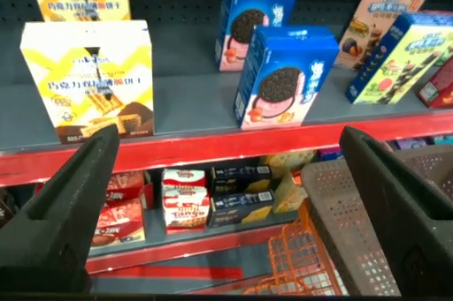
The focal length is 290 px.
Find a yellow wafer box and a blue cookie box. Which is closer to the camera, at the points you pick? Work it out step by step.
Yellow wafer box: at (88, 76), depth: about 28.3 cm
Blue cookie box: at (288, 71), depth: about 33.5 cm
Depths: 28.3 < 33.5
Answer: yellow wafer box
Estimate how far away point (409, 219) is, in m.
0.080
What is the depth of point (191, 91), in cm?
44.4
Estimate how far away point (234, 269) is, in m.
1.059
